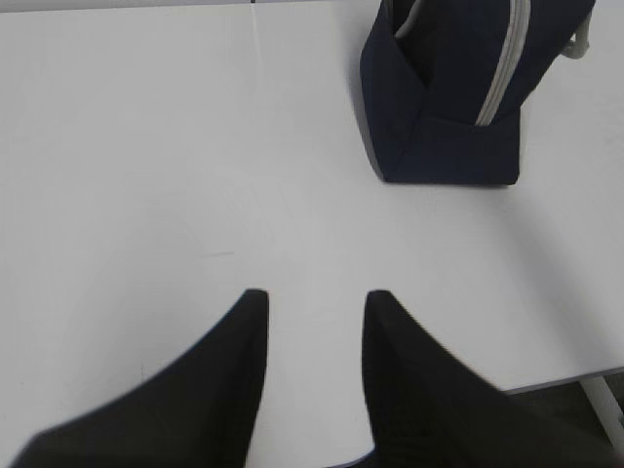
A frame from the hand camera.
Does pixel (291,325) sit beyond the 30 inches mark from the camera?
No.
Assess if pixel (213,150) is at a larger distance from the camera than pixel (121,65).
No.
At which pixel can you see the lunch bag, and how far away, in inches?
(448,97), 15.7 inches
